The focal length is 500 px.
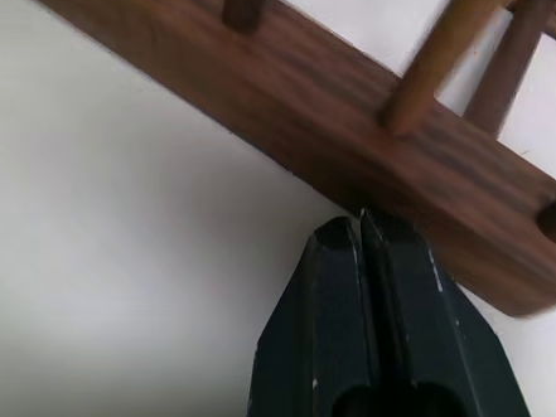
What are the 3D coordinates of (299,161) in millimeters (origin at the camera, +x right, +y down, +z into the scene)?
(5, -10, 103)

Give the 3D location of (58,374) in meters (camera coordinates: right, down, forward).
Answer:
(-0.037, 0.028, 0.086)

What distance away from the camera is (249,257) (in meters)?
0.10

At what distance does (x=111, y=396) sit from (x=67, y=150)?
0.158 ft

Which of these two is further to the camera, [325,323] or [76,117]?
[76,117]

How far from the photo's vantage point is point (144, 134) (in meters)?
0.11

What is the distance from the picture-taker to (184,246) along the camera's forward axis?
99 mm

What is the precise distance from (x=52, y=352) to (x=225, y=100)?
56 mm

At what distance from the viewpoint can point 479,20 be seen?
0.219 feet

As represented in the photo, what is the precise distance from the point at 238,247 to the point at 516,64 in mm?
86

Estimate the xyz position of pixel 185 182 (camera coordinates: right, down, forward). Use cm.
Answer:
(-1.9, -0.5, 10.4)

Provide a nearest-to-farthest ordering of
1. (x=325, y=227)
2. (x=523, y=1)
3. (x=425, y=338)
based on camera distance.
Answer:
(x=425, y=338) < (x=325, y=227) < (x=523, y=1)

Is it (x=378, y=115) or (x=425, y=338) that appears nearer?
(x=425, y=338)

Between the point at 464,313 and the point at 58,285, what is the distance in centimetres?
6.9

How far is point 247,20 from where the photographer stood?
9.2 cm

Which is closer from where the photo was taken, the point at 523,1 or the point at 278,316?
the point at 278,316

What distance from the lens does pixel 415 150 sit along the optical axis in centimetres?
9.1

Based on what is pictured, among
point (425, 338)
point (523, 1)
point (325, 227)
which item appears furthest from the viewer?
point (523, 1)

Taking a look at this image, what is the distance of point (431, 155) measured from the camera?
3.59 inches

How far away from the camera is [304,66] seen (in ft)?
0.31

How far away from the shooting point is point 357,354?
5.9cm
